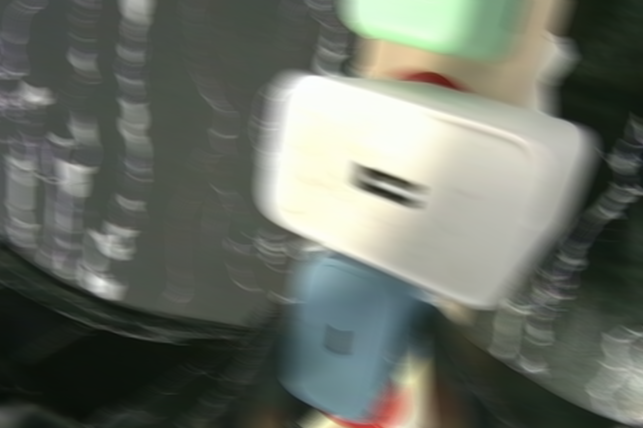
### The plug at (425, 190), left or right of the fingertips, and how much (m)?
For the plug at (425, 190): 0.013 m right.

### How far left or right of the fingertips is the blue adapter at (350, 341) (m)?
I'd say 0.001 m left.

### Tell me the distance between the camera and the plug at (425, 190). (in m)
The plug at (425, 190) sits about 0.094 m away.

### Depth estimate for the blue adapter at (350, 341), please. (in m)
I'd estimate 0.131 m.

